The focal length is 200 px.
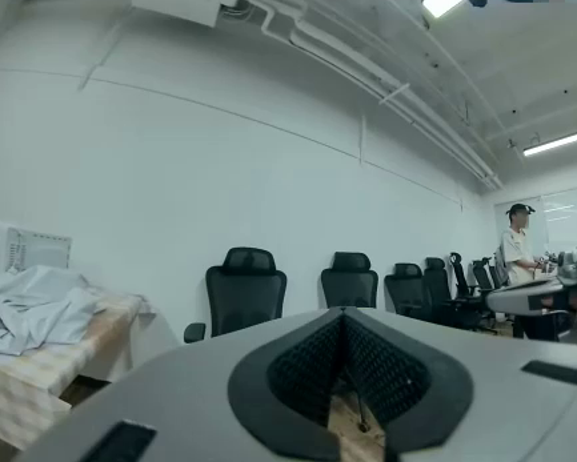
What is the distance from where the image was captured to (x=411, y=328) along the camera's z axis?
7.8cm

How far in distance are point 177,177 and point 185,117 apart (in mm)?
465

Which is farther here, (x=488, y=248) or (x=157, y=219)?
(x=488, y=248)

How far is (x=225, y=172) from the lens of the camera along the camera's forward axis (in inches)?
55.81

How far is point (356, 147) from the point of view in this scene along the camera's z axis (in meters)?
1.888

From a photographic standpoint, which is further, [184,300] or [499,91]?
[499,91]

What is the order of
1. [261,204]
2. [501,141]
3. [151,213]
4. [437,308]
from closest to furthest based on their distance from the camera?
[151,213]
[261,204]
[437,308]
[501,141]

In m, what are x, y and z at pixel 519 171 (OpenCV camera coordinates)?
(4.570, -1.130, 2.276)

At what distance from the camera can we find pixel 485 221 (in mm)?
3051

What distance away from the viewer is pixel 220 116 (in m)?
1.427

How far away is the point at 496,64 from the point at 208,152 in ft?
11.824

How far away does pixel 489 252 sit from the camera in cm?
290.4

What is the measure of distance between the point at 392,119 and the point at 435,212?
1.457 metres

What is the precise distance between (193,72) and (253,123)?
68.8cm

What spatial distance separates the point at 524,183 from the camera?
219.5 centimetres

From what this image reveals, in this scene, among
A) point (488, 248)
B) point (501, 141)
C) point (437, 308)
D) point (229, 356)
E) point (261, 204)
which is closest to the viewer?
point (229, 356)

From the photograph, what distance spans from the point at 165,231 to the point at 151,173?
38.8cm

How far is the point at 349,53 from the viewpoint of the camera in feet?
4.092

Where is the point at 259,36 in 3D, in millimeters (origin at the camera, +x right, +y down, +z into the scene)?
(-428, -1990, 1595)

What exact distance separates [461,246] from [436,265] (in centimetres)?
115.4

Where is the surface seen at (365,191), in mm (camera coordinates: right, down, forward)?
(763, -398, 1874)

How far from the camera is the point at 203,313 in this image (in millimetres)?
1284

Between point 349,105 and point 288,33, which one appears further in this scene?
point 349,105
